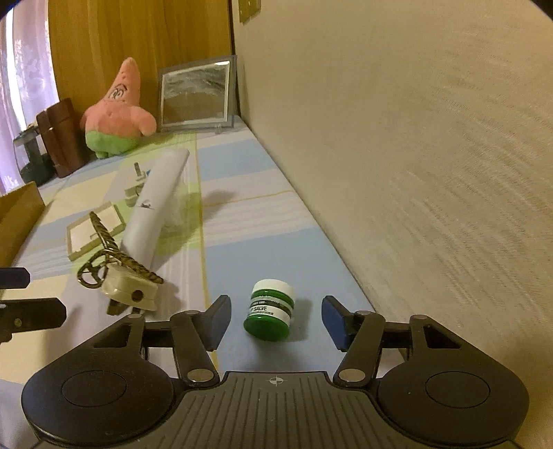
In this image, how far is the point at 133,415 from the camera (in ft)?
0.13

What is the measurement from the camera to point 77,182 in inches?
16.97

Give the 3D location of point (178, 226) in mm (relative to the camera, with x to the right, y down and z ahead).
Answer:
(-107, -14, 273)

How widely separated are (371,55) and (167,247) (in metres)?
0.24

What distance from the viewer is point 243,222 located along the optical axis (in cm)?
27.4

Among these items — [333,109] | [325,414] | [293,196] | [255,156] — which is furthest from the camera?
[255,156]

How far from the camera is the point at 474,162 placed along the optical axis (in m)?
0.08

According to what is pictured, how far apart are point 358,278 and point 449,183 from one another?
0.416 ft

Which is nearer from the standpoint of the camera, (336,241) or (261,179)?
(336,241)

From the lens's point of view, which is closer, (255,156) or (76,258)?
(76,258)

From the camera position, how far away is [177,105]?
524 millimetres

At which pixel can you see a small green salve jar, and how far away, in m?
[271,311], 0.154 m

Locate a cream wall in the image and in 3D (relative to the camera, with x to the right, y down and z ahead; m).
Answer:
(432, 155), at (0.074, -0.039, 0.100)

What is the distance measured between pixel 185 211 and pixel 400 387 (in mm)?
286

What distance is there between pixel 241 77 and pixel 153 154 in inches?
10.54

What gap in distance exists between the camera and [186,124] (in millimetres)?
540

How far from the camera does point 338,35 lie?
0.444 ft

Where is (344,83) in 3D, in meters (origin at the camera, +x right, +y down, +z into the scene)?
(0.049, -0.110, 0.154)

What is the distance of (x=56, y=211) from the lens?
1.134ft
